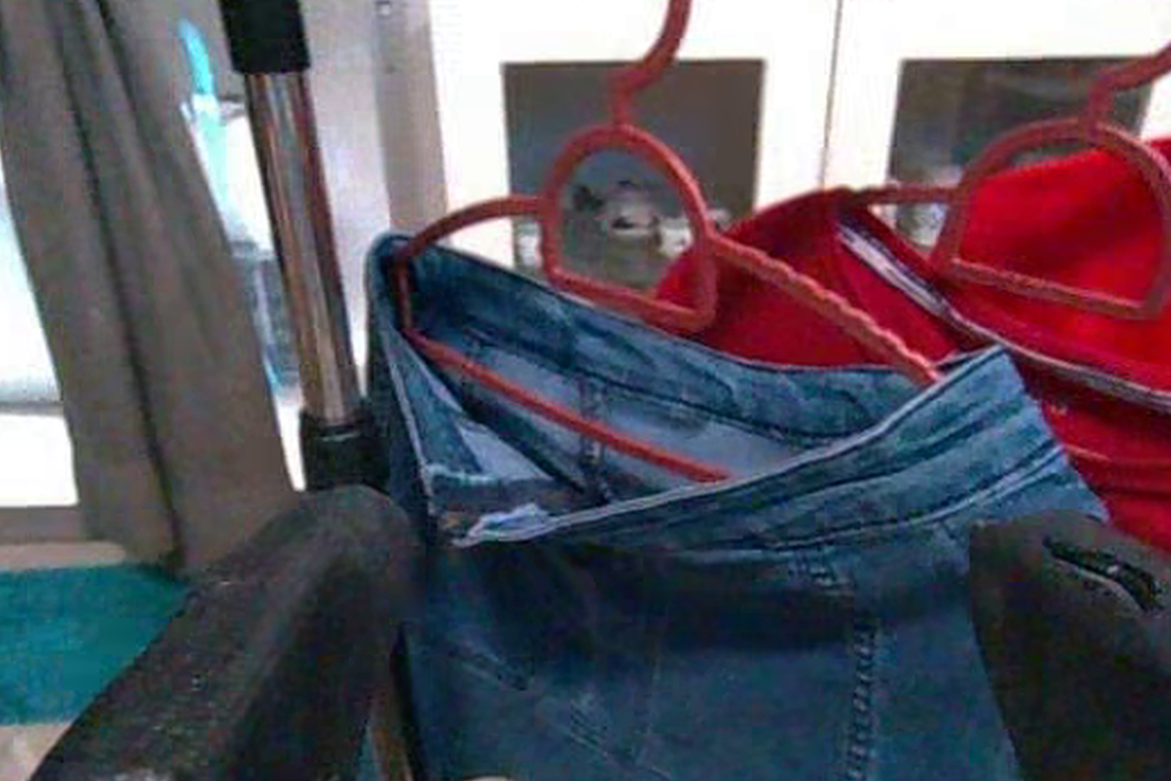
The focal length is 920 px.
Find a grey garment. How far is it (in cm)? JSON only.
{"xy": [182, 474], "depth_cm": 124.4}
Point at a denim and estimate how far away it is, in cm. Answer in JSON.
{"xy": [725, 687], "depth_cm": 36.3}
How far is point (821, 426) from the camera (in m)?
0.34
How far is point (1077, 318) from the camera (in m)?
0.41
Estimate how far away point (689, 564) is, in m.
0.31
